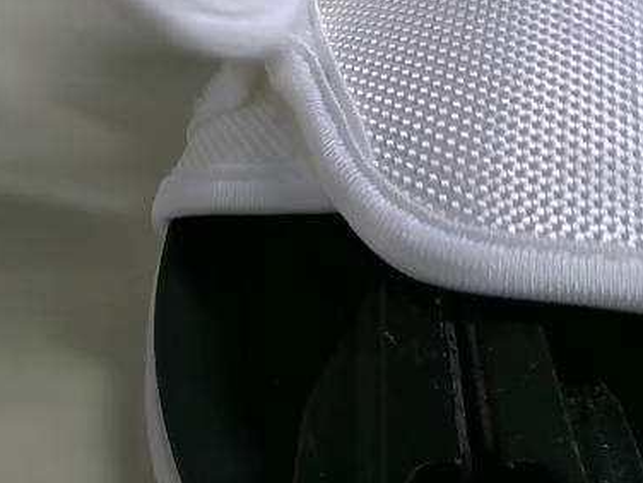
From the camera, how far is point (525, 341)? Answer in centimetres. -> Around 6.6 cm.
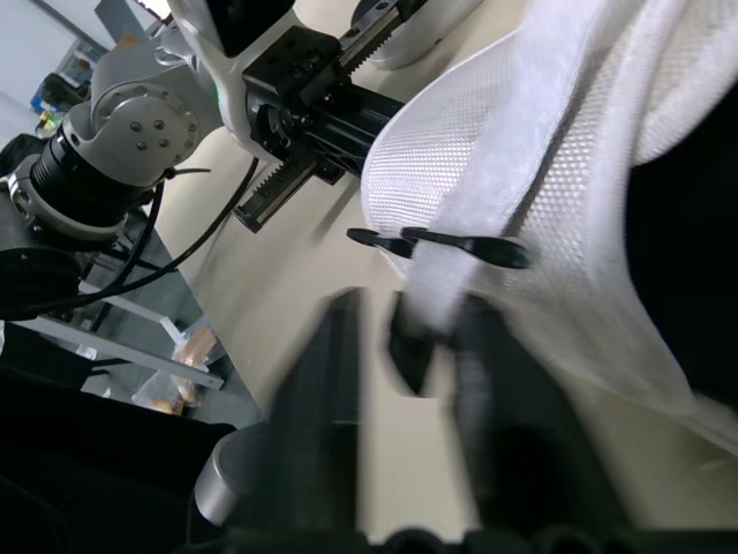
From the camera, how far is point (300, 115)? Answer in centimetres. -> Around 19.0 cm.
